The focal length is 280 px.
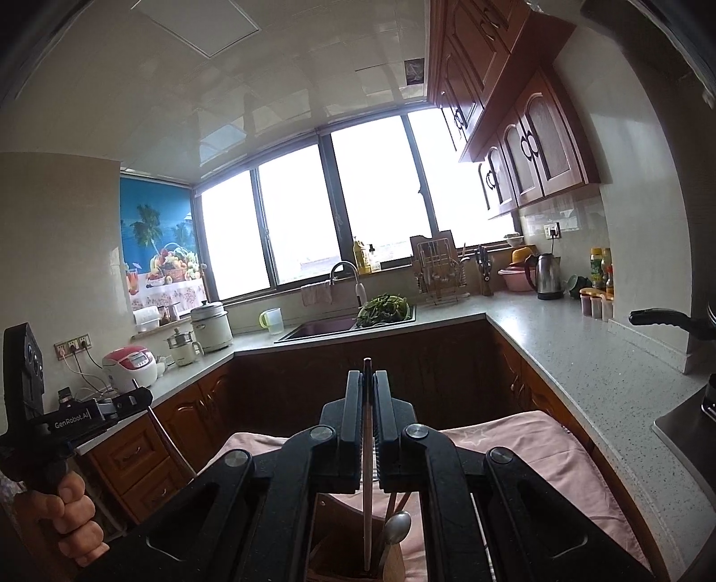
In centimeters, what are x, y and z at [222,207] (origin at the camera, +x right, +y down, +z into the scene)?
(-131.0, -92.3, 219.1)

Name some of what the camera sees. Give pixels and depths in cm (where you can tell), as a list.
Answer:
- metal spoon (397,528): 17.9 cm
- L-shaped counter (582,358): 54.4 cm
- kettle (548,276): 113.0 cm
- sink (322,329)

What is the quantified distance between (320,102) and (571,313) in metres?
1.939

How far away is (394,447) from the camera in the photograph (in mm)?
71

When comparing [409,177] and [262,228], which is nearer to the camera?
[409,177]

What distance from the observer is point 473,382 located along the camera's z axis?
1290mm

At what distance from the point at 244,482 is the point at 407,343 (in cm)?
129.9

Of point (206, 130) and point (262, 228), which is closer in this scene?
point (206, 130)

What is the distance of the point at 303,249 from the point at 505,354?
1.697 m

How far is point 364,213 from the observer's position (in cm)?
200.1

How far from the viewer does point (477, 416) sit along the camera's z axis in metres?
1.315

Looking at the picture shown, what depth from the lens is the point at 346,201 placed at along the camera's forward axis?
6.599 ft

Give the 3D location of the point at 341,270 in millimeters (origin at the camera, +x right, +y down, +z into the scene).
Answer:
(-157, -264, 1950)

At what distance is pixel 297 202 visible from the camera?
6.822 ft

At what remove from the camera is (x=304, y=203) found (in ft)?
6.794

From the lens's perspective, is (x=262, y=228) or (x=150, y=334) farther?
(x=262, y=228)

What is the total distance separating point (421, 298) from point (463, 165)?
106.7cm

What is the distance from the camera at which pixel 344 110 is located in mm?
1695
